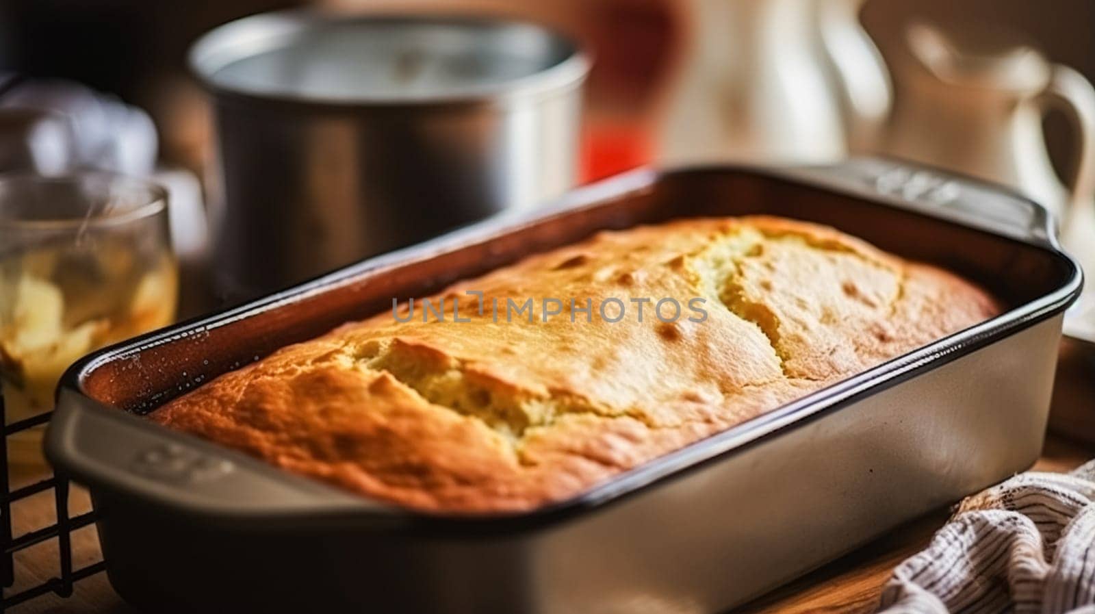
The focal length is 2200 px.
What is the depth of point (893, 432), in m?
0.66
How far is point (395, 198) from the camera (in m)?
0.84
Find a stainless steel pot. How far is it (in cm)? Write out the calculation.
Pixel: (377, 133)
Opposite edges: (219, 170), (580, 87)
Span in the image = sqrt((580 - 219)^2 + (170 - 87)^2) = 370 px
True span: about 14.4 cm
Distance = focal length * true span / span in the image = 2200 * 14.4 / 370 = 85.6 cm
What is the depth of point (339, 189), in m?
0.84
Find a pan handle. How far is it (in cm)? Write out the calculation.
Pixel: (176, 467)
Opposite edges: (48, 431), (380, 507)
Span in the image = sqrt((380 - 48)^2 + (507 - 431)^2) = 341 px
True span: about 9.0 cm
Distance = focal length * true span / span in the image = 2200 * 9.0 / 341 = 58.1 cm
